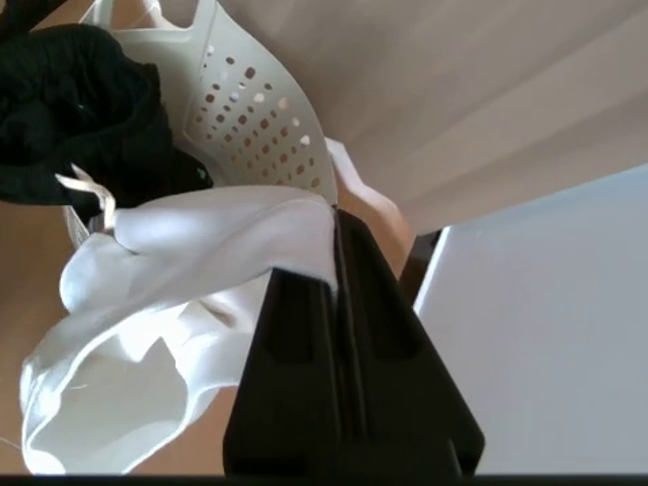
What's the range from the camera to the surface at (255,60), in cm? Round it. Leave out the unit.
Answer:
65
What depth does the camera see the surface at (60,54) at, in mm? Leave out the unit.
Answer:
457
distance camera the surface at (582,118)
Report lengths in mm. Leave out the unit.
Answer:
722
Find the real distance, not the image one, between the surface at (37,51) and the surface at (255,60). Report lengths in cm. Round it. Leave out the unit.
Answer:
30
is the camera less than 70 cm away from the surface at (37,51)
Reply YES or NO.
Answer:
YES.
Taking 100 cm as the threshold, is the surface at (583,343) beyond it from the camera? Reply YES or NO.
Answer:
NO.
